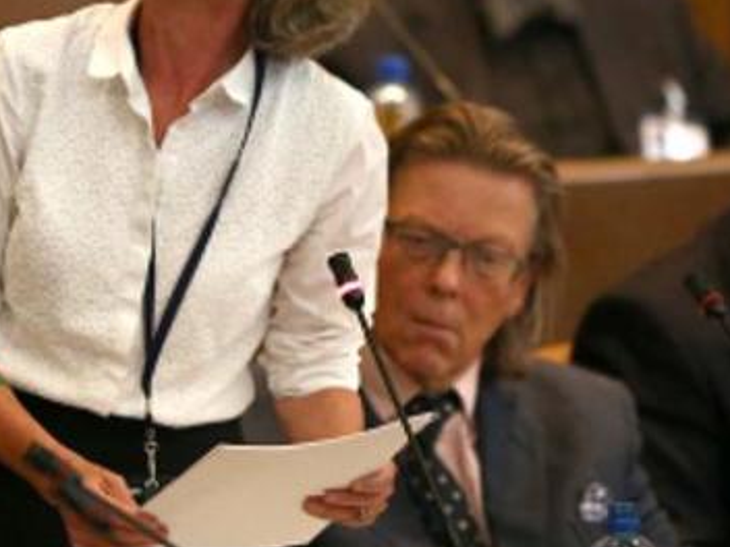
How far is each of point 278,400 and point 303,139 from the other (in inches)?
10.4

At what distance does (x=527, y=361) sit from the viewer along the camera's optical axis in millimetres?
7822

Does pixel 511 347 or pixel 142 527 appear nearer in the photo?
pixel 142 527

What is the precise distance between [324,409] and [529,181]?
98 cm

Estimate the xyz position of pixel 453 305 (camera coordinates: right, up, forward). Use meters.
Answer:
(0.09, -0.03, 7.57)

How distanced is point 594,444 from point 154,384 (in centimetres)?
121

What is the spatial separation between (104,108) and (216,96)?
0.37 feet

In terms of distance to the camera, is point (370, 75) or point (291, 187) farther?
point (370, 75)

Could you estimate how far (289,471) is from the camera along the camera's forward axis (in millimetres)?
6102

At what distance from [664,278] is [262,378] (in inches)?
54.2

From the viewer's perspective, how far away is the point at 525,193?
7751 mm

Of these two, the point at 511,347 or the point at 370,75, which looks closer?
the point at 511,347

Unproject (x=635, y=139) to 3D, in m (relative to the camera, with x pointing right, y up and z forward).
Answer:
(0.47, 0.23, 12.73)

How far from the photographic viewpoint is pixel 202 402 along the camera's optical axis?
265 inches

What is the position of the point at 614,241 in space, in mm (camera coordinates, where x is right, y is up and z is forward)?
(336, 43, 9767)

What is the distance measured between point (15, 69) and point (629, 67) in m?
6.24

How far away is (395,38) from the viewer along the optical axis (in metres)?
12.3

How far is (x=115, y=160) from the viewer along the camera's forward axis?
22.0 ft

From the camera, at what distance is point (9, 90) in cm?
669

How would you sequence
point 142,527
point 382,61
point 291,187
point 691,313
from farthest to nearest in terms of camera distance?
point 382,61, point 691,313, point 291,187, point 142,527

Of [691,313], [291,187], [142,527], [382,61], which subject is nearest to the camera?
[142,527]

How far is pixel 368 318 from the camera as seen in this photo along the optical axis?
7.16m

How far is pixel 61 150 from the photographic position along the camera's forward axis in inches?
263
